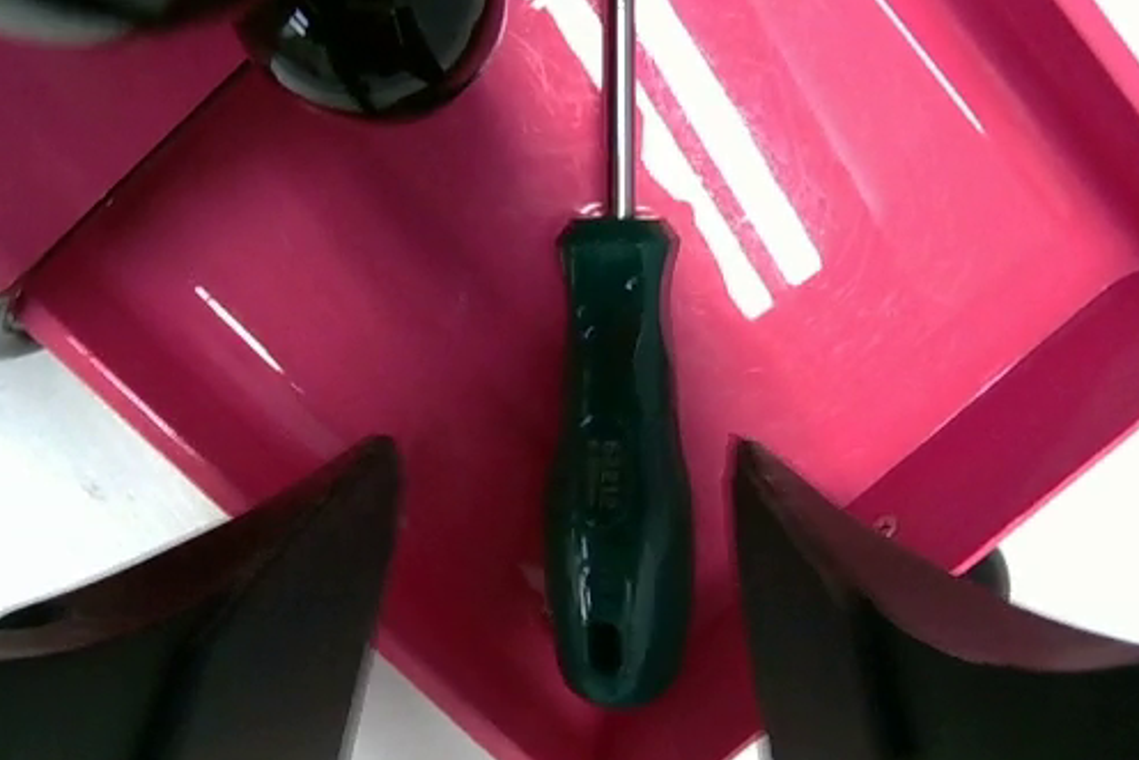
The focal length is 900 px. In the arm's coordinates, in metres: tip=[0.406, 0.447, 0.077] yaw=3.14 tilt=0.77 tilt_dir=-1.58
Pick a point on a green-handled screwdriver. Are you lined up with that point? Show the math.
Green-handled screwdriver: at (618, 460)
Spot straight below the gripper: (567, 427)
Error right in the picture ≈ 0.010 m
Error up in the picture ≈ -0.006 m
Picture right, in the arm's axes = (cos(yaw), sin(yaw)) = (cos(3.14), sin(3.14)) = (-1.000, 0.002)
Picture up, in the arm's axes = (-sin(yaw), cos(yaw)) = (-0.002, -1.000)
Move = error right × picture right + error up × picture up = 0.010 × (-1.000, 0.002) + (-0.006) × (-0.002, -1.000) = (-0.010, 0.006) m
Goal = tip + move = (0.406, 0.447) + (-0.010, 0.006) = (0.396, 0.453) m
Distance to move = √((-0.010)² + 0.006²) = 0.012 m
Lined up (within 0.02 m)? 0.012 < 0.02, so yes
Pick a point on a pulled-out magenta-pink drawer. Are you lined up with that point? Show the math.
Pulled-out magenta-pink drawer: at (967, 184)
Spot straight below the gripper: (567, 427)
Error right in the picture ≈ 0.084 m
Error up in the picture ≈ 0.049 m
Picture right, in the arm's axes = (cos(yaw), sin(yaw)) = (cos(3.14), sin(3.14)) = (-1.000, 0.002)
Picture up, in the arm's axes = (-sin(yaw), cos(yaw)) = (-0.002, -1.000)
Move = error right × picture right + error up × picture up = 0.084 × (-1.000, 0.002) + 0.049 × (-0.002, -1.000) = (-0.084, -0.049) m
Goal = tip + move = (0.406, 0.447) + (-0.084, -0.049) = (0.322, 0.398) m
Distance to move = √((-0.084)² + (-0.049)²) = 0.097 m
Lined up (within 0.02 m)? 0.097 ≥ 0.02, so no
